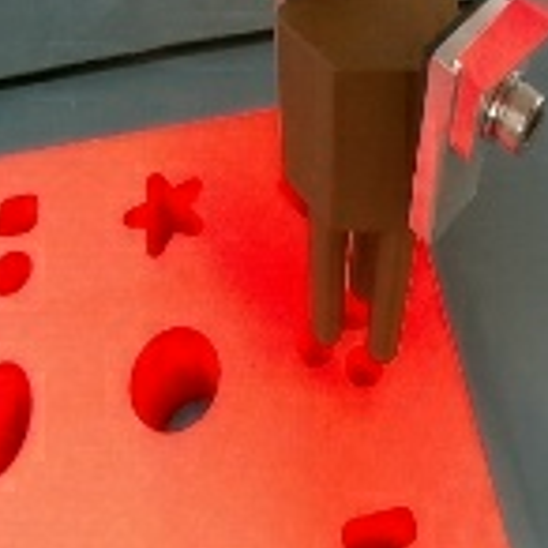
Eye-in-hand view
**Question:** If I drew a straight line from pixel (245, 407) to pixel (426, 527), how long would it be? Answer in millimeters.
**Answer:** About 75 mm

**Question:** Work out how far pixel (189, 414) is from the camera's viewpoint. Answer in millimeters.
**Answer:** About 276 mm

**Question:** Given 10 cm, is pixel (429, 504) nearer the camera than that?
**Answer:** No

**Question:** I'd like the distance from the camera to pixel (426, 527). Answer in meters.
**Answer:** About 0.204 m

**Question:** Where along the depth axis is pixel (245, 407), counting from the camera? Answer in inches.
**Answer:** About 9.1 in

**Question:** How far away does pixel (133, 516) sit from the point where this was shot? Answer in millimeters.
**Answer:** About 216 mm

